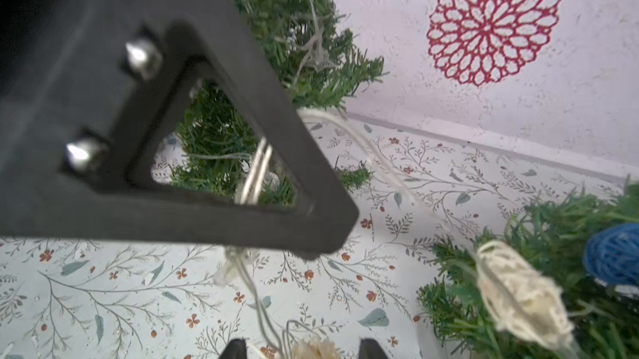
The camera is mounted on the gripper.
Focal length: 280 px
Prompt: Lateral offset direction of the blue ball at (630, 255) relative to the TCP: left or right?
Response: right

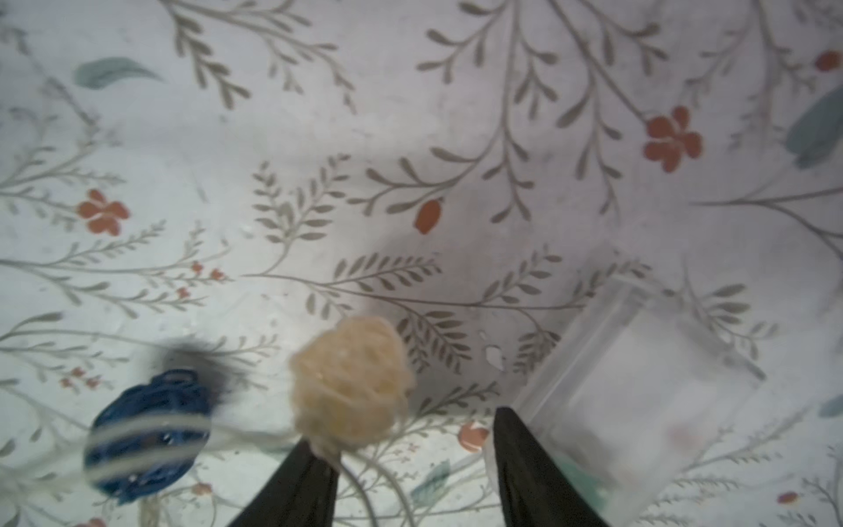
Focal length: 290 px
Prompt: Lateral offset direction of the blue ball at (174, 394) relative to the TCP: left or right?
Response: left

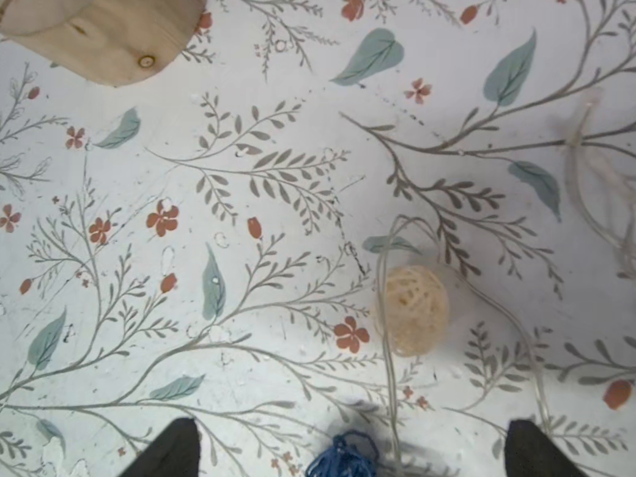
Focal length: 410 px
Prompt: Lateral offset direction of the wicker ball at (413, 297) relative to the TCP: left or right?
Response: right

